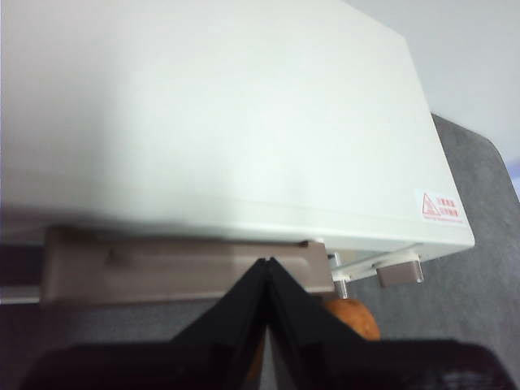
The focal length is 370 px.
distance left right from fingers to the cream-white Toshiba oven at <188, 140> in centimeters? Return JSON. Use signs: + is left.
Answer: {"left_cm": 3.7}
Tool tip moves 4 cm along its heading. Still short of the cream-white Toshiba oven at <188, 140> afterwards? Return JSON.
Answer: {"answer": true}
